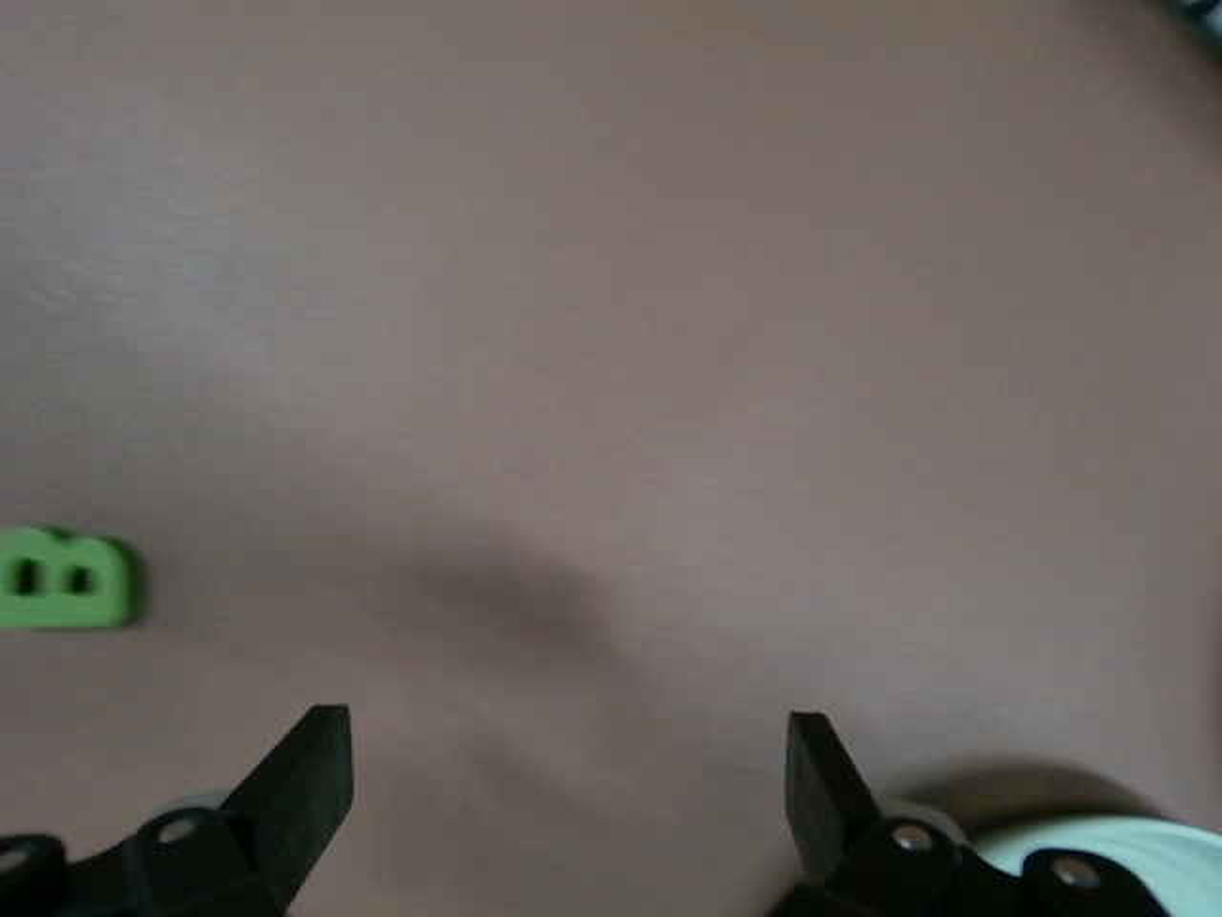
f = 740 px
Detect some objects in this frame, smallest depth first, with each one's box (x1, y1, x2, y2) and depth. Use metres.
1. dark teal object: [0, 527, 139, 629], 0.183 m
2. mint green bowl: [974, 816, 1222, 917], 0.224 m

